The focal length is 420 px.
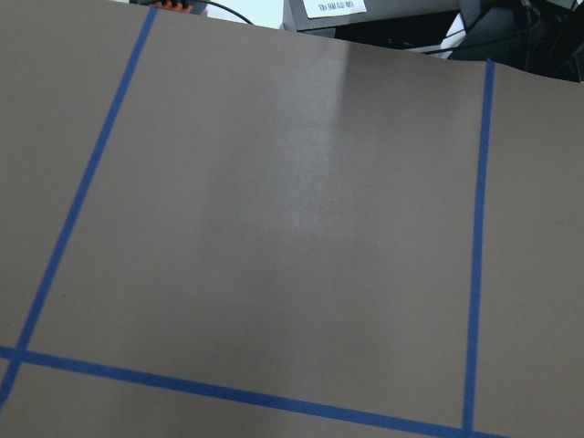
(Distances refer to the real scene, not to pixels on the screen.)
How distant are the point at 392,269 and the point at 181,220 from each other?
214mm

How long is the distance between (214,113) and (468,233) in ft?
0.966

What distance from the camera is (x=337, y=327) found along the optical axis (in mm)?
393

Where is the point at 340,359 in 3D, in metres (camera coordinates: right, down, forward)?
(0.044, 0.130, 0.385)

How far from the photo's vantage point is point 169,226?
16.30 inches

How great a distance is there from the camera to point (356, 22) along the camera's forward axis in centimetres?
55.3

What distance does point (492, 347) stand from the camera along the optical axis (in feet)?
1.296

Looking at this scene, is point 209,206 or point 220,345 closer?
point 220,345

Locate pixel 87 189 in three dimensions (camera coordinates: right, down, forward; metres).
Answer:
(-0.205, -0.028, 0.421)

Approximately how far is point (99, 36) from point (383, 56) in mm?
328

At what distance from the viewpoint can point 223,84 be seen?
0.468 m

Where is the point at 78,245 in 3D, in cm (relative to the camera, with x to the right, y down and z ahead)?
(-20.4, 2.7, 40.3)

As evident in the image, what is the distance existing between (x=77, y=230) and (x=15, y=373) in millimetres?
135

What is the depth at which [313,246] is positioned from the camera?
41.6 centimetres

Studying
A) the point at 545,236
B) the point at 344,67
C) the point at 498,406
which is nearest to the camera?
the point at 498,406

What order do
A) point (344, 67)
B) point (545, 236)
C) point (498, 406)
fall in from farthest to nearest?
point (344, 67), point (545, 236), point (498, 406)

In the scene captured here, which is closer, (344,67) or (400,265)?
(400,265)

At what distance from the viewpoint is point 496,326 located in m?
0.401

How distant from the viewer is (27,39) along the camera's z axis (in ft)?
1.548

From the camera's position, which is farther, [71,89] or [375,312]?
[71,89]

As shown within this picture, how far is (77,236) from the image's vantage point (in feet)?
1.331

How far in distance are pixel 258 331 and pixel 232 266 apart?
2.60 inches

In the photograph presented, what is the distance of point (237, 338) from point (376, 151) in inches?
9.45
